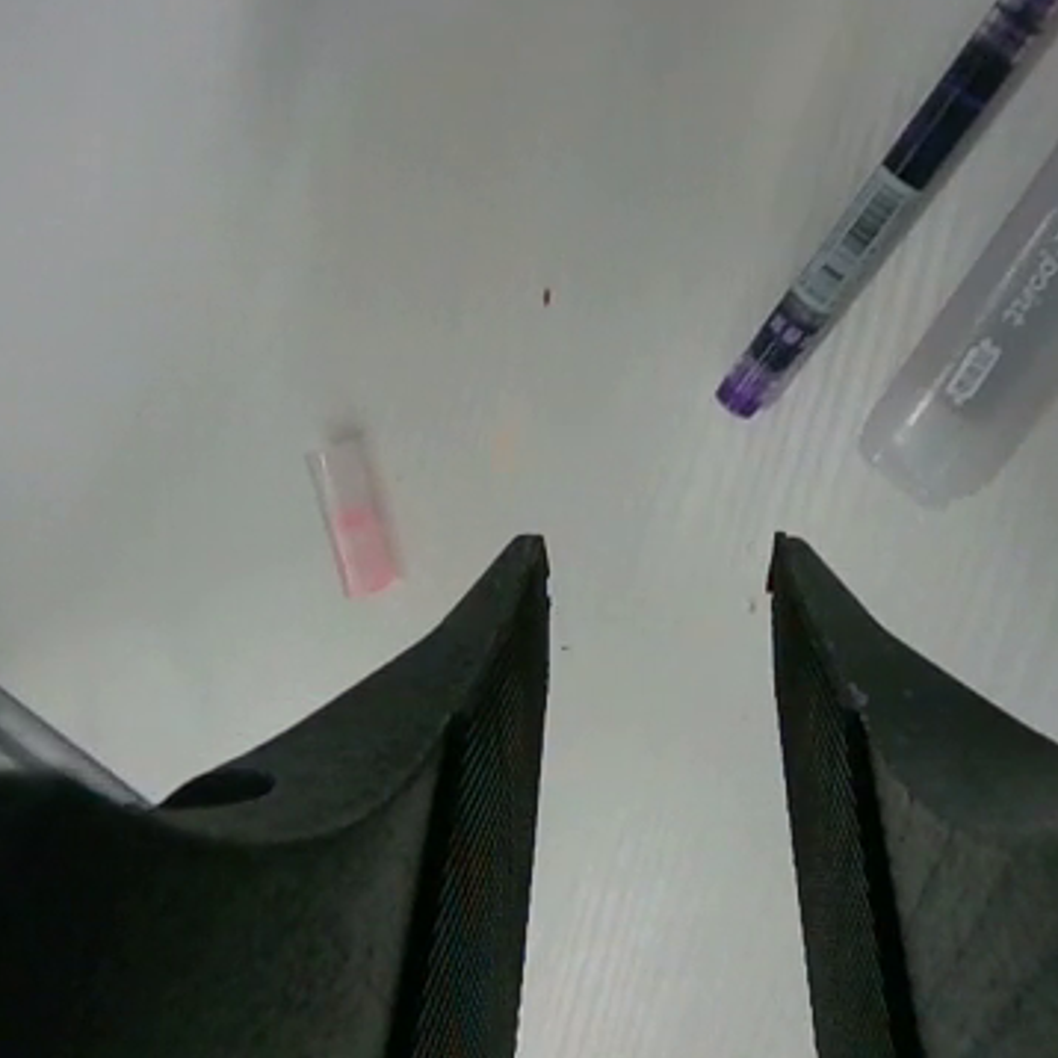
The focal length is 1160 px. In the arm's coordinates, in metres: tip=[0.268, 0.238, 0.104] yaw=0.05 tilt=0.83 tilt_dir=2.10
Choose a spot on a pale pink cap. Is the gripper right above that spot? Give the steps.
Pale pink cap: pixel (341, 468)
Where the gripper would land: (874, 446)
Gap right in the image ~ -0.141 m
Gap up in the image ~ -0.017 m
Image right, in the arm's axes = (cos(yaw), sin(yaw)) = (cos(0.05), sin(0.05)) = (0.999, 0.050)
Image up, in the arm's axes = (-sin(yaw), cos(yaw)) = (-0.050, 0.999)
Move = gap right * image right + gap up * image up = -0.141 * (0.999, 0.050) + (-0.017) * (-0.050, 0.999) = (-0.140, -0.024) m
Goal = tip + move = (0.268, 0.238) + (-0.140, -0.024) = (0.128, 0.214) m
Distance to move = sqrt((-0.140)**2 + (-0.024)**2) = 0.142 m
Lined up (within 0.02 m)? 0.142 >= 0.02, so no
